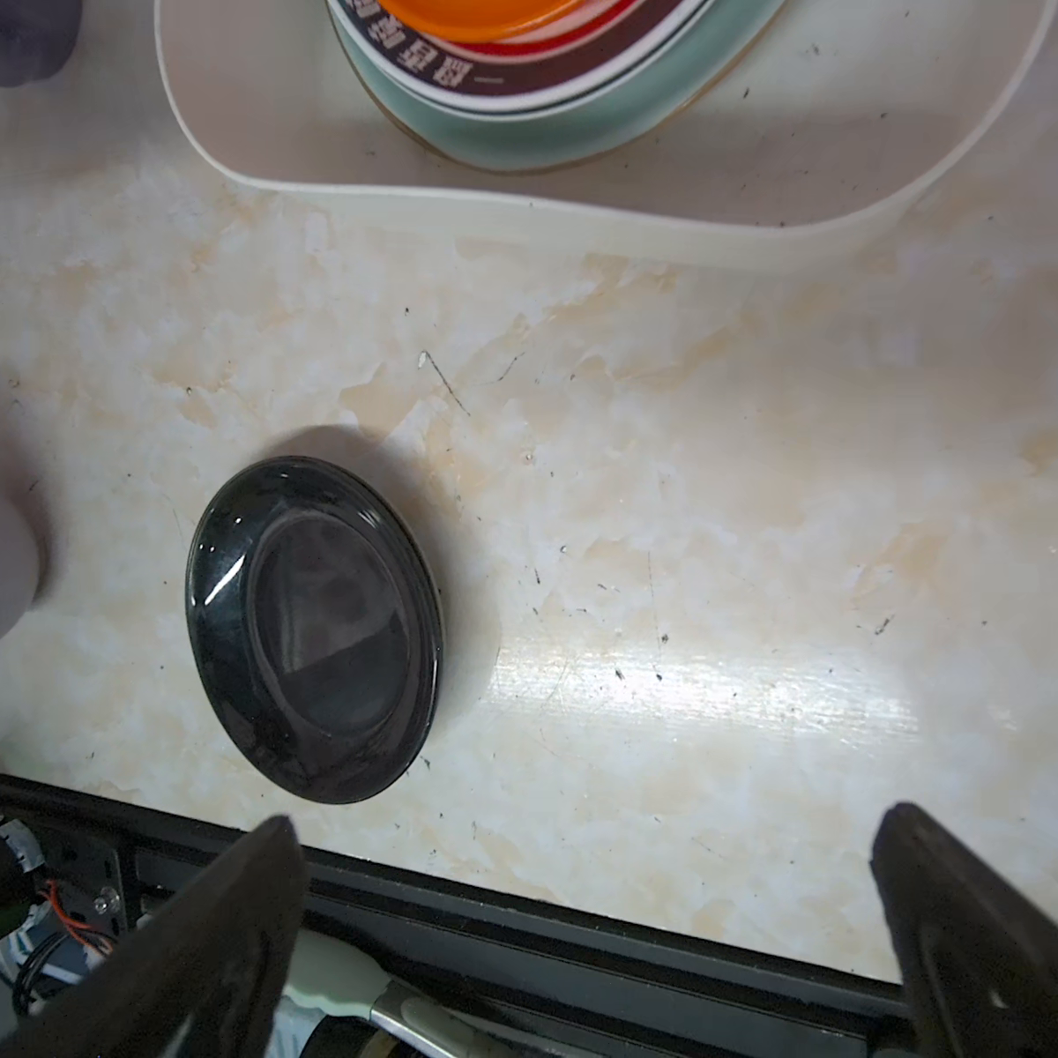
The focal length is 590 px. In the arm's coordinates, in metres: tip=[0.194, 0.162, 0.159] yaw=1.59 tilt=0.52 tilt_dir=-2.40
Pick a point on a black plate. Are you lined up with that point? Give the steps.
Black plate: pixel (310, 597)
Going straight down, the gripper lands at: (722, 611)
Error right in the picture ≈ -0.196 m
Error up in the picture ≈ -0.006 m, after correcting for the viewing angle (in raw pixels, the point is above the landing spot)
Picture right, in the arm's axes = (cos(yaw), sin(yaw)) = (cos(1.59), sin(1.59)) = (-0.019, 1.000)
Picture up, in the arm's axes = (-sin(yaw), cos(yaw)) = (-1.000, -0.019)
Move = error right × picture right + error up × picture up = -0.196 × (-0.019, 1.000) + (-0.006) × (-1.000, -0.019) = (0.010, -0.196) m
Target = tip + move = (0.194, 0.162) + (0.010, -0.196) = (0.204, -0.034) m
Distance to move = √(0.010² + (-0.196)²) = 0.196 m
Lined up (within 0.02 m)? 0.196 ≥ 0.02, so no
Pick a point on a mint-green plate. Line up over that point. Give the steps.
Mint-green plate: pixel (563, 137)
Going straight down, the gripper lands at: (722, 611)
Error right in the picture ≈ -0.050 m
Error up in the picture ≈ 0.159 m
Picture right, in the arm's axes = (cos(yaw), sin(yaw)) = (cos(1.59), sin(1.59)) = (-0.019, 1.000)
Picture up, in the arm's axes = (-sin(yaw), cos(yaw)) = (-1.000, -0.019)
Move = error right × picture right + error up × picture up = -0.050 × (-0.019, 1.000) + 0.159 × (-1.000, -0.019) = (-0.158, -0.053) m
Target = tip + move = (0.194, 0.162) + (-0.158, -0.053) = (0.036, 0.109) m
Distance to move = √((-0.158)² + (-0.053)²) = 0.167 m
Already lined up (within 0.02 m)? 0.167 ≥ 0.02, so no
